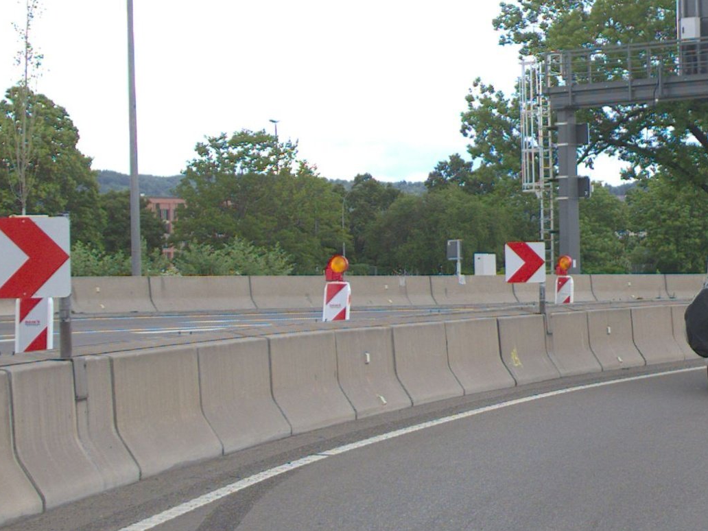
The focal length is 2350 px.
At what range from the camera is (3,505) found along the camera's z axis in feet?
41.7

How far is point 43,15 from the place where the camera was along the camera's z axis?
48522 millimetres

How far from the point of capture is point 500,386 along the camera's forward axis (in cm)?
2584

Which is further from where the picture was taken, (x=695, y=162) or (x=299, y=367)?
(x=695, y=162)

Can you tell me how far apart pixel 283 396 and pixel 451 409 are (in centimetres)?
438

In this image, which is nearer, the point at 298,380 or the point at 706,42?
the point at 298,380

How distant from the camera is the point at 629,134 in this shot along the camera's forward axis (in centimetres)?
7740

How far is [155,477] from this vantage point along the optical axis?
50.3 ft

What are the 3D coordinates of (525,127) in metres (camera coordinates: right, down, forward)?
(5.67, -4.57, 78.01)

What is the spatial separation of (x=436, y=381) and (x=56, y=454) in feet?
33.2

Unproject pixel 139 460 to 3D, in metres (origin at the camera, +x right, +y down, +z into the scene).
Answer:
(-1.39, 1.26, 15.30)

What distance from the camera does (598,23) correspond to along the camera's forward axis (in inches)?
2953

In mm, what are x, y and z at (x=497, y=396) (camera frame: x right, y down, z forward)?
(1534, 1393, 25048)

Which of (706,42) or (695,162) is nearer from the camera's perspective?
(706,42)

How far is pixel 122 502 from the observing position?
1442cm

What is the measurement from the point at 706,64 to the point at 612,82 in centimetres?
1261

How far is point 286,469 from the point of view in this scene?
16.7m

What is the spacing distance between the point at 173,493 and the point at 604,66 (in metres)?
60.3

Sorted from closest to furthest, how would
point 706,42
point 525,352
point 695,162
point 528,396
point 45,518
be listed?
point 45,518, point 528,396, point 525,352, point 706,42, point 695,162

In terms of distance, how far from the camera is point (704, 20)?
61.8 metres

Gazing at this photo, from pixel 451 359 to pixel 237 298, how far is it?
2643cm

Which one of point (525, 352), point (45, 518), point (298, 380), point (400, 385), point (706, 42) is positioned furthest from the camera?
point (706, 42)

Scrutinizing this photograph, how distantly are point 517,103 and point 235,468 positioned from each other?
2408 inches
